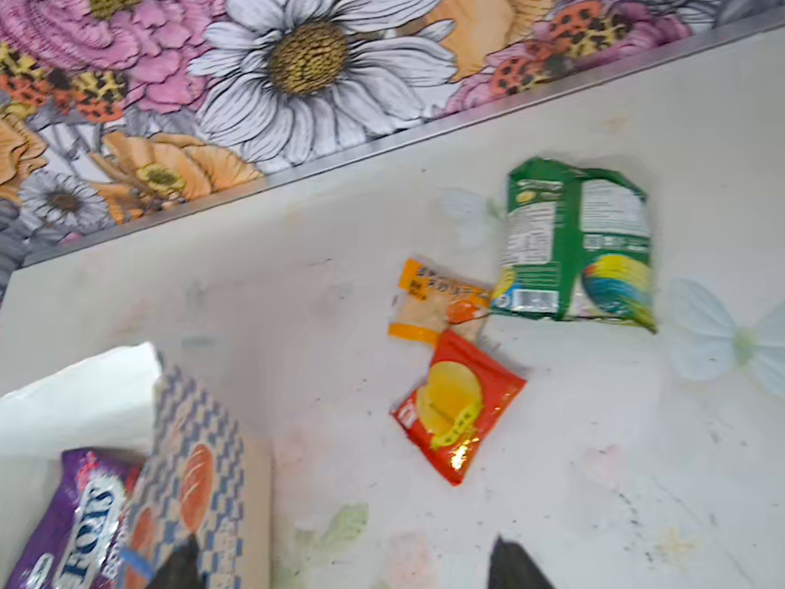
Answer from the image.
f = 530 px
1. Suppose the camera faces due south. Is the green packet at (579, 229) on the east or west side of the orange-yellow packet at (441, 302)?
west
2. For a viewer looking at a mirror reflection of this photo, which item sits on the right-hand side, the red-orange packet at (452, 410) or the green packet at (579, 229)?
the red-orange packet
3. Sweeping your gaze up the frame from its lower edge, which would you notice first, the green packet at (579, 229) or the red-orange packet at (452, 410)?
the red-orange packet
